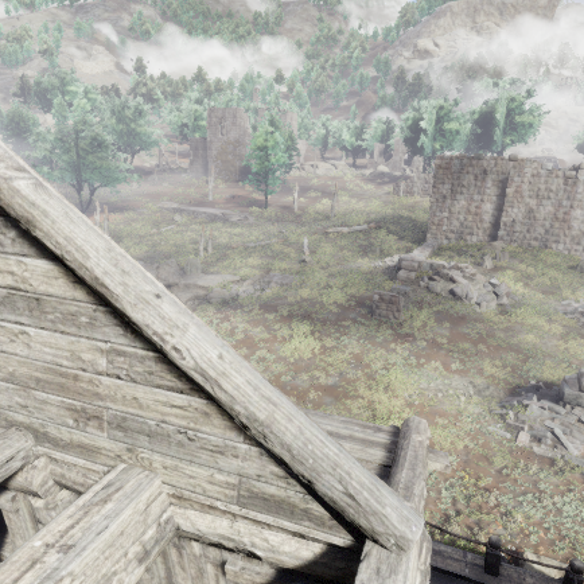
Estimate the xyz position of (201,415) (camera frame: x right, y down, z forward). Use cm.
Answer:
(-80, 111, 388)

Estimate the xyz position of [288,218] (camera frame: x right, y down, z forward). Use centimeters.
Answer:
(-20, -783, 4716)

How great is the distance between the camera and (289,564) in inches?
158

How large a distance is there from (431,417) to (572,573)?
24.4ft

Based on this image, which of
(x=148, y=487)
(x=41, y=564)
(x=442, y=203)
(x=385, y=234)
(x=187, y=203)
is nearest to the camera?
(x=41, y=564)

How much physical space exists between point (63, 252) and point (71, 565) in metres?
2.47

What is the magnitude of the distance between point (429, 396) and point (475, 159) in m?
21.8

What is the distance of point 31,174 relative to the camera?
13.1ft

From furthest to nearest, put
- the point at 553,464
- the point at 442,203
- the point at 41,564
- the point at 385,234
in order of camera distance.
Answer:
the point at 385,234
the point at 442,203
the point at 553,464
the point at 41,564

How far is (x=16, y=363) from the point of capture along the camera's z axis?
15.3 feet

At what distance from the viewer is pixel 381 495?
11.1 feet

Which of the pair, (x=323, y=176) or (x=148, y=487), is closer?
(x=148, y=487)

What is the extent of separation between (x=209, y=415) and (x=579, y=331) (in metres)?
20.3

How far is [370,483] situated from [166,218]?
163 ft

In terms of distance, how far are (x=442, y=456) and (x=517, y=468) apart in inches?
308

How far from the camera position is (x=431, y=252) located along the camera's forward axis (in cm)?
2770

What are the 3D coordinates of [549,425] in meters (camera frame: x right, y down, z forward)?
(7.67, 3.99, 12.06)

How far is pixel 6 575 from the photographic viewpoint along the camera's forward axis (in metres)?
3.25

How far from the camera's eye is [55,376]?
4481 millimetres

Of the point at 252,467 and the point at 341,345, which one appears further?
the point at 341,345

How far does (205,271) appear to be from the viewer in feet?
93.4

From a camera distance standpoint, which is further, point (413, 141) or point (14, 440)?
point (413, 141)

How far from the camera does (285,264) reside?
28369 mm
